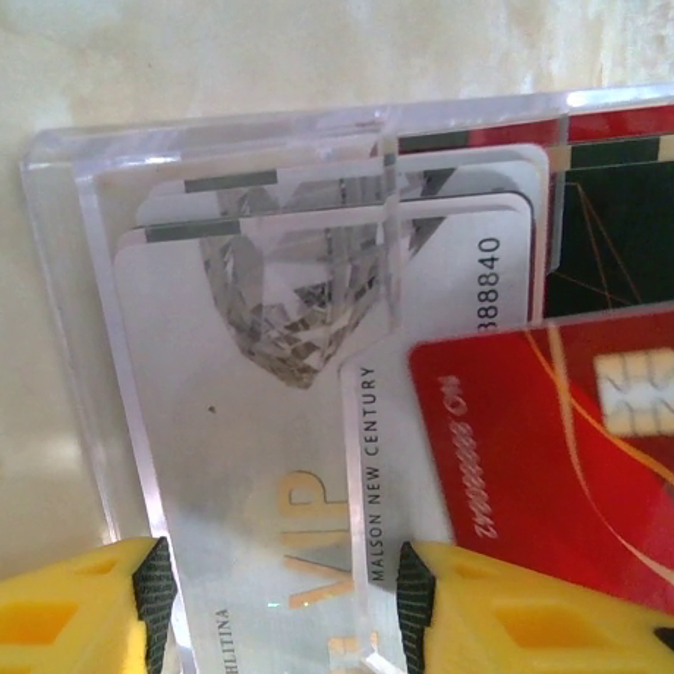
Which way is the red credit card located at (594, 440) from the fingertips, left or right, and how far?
Approximately 4.2 cm right.
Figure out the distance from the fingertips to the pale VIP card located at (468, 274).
Roughly 5.4 cm.
